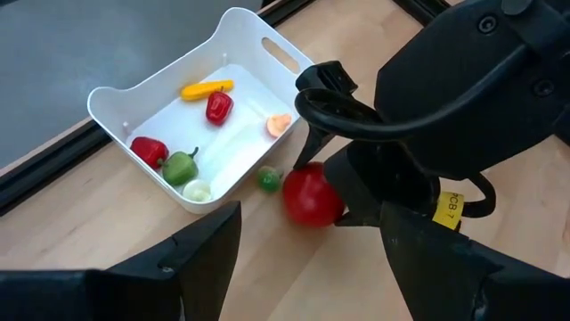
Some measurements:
[request] The green pepper at (270, 175) won't move. To reach it, does the white bin at (141, 111) go up or down in the image?
[reply] down
[request] Which horizontal direction does the green pepper at (270, 175) take toward the white bin at (141, 111) in this image, right or left?
[reply] left
